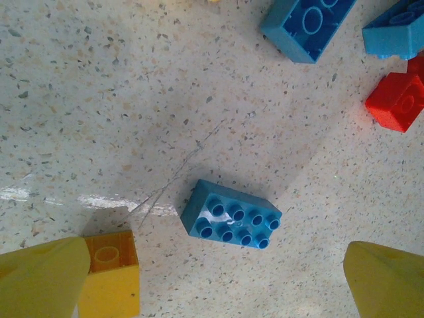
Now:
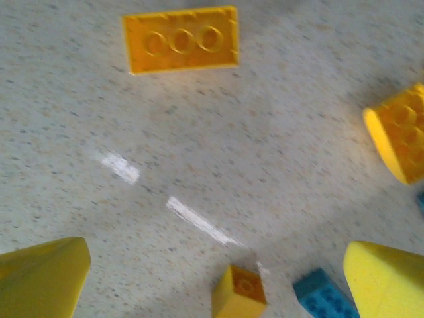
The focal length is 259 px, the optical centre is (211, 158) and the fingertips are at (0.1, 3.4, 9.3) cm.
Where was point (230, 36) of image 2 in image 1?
out of view
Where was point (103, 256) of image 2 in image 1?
out of view
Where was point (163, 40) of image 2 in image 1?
out of view
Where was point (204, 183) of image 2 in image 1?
out of view
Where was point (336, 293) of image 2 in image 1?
[228, 199]
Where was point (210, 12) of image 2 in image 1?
out of view
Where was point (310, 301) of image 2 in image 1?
[200, 225]
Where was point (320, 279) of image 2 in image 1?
[203, 193]
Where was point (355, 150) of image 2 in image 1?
out of view
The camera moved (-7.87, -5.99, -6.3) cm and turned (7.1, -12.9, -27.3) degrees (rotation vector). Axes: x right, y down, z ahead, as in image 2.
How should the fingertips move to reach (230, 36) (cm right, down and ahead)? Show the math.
Match in image 1: out of view, so can't triangulate
Estimated depth: about 14.6 cm
Right of the camera = (x - centre x) * depth / focal length = (230 - 211) * 14.6 / 259 = 1.1 cm
Down from the camera = (y - centre y) * depth / focal length = (36 - 158) * 14.6 / 259 = -6.9 cm
From the fingertips = (right, down, depth) - fingertips = (1.1, -6.9, 14.6) - (0.1, 3.4, 9.3) = (1.0, -10.3, 5.3) cm
Between the fingers? no
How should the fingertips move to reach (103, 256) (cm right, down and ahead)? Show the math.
Match in image 1: out of view, so can't triangulate
Estimated depth: about 22.5 cm
Right of the camera = (x - centre x) * depth / focal length = (103 - 211) * 22.5 / 259 = -9.4 cm
Down from the camera = (y - centre y) * depth / focal length = (256 - 158) * 22.5 / 259 = 8.5 cm
From the fingertips = (right, down, depth) - fingertips = (-9.4, 8.5, 22.5) - (0.1, 3.4, 9.3) = (-9.5, 5.1, 13.2) cm
Between the fingers? no
